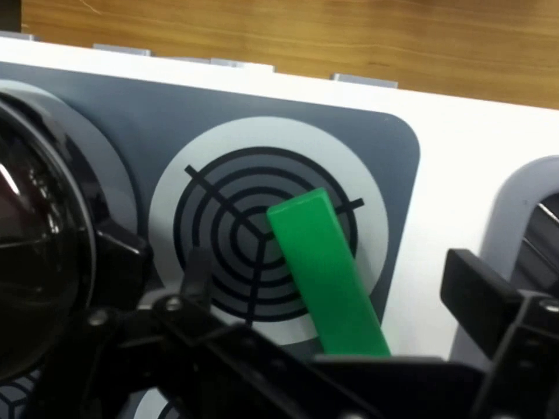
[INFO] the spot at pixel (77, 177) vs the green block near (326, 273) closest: The spot at pixel (77, 177).
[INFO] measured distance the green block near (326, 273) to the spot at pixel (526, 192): 0.096 m.
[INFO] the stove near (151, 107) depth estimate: 0.200 m.
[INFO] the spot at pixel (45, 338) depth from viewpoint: 0.159 m.
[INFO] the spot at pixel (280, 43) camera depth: 0.680 m.
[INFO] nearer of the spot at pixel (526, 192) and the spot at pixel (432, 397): The spot at pixel (432, 397).
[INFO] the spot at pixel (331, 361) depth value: 0.098 m.
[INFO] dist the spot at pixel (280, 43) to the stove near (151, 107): 0.530 m.
